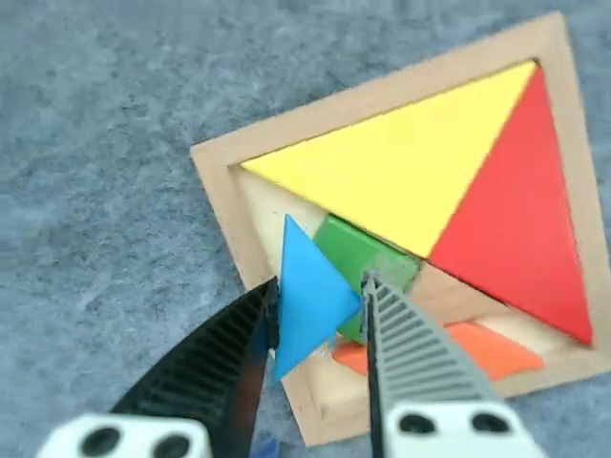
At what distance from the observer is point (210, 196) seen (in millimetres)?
142

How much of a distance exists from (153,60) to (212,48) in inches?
0.77

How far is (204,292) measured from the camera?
0.160 m

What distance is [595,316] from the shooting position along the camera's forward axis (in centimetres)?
15.1

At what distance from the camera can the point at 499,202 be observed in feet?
0.462

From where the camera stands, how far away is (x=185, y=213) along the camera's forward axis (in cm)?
15.2

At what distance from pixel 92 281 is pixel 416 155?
0.405 ft

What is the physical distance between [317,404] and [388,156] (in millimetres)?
95

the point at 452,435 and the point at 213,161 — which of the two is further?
the point at 213,161

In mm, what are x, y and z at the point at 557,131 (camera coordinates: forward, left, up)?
(135, -78, 31)

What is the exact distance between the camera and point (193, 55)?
5.48 inches

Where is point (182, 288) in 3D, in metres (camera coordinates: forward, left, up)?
(0.159, 0.045, -0.021)

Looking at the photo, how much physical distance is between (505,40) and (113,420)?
140 millimetres

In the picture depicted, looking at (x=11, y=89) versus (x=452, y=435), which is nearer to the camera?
(x=452, y=435)

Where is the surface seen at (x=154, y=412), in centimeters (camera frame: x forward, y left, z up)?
(8.0, 2.8, -3.4)

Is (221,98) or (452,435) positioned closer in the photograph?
(452,435)

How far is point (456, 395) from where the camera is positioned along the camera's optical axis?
0.266 ft

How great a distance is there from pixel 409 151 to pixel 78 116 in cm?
11.0

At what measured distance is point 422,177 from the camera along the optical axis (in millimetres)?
139

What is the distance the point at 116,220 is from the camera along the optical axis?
0.153 metres
